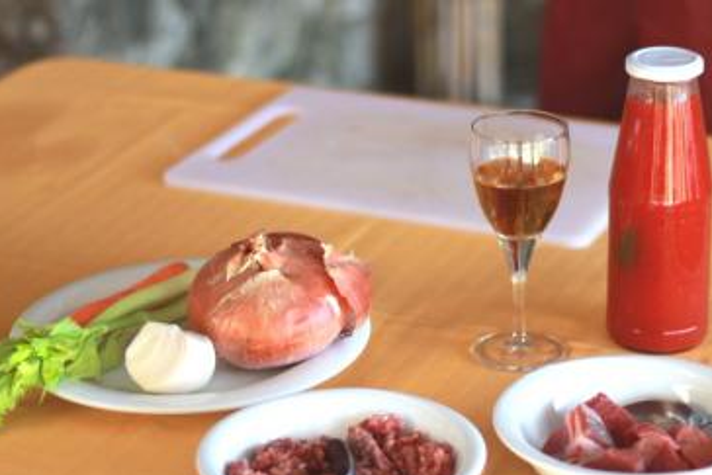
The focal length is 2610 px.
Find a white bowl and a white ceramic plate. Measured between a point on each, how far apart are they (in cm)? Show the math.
White bowl: at (335, 425), depth ~ 162.7 cm
White ceramic plate: at (223, 378), depth ~ 173.7 cm
Difference across the image ~ 7.9 cm
Depth difference = 173.7 - 162.7 = 11.0 cm
Distance = sqrt(difference across the image**2 + depth difference**2) = sqrt(7.9**2 + 11.0**2) = 13.5 cm
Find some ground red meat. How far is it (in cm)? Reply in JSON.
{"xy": [376, 470], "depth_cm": 157.1}
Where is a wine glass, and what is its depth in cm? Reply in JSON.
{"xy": [519, 215], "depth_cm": 174.3}
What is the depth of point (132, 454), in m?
1.671
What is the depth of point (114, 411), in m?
1.725
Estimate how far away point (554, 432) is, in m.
1.611
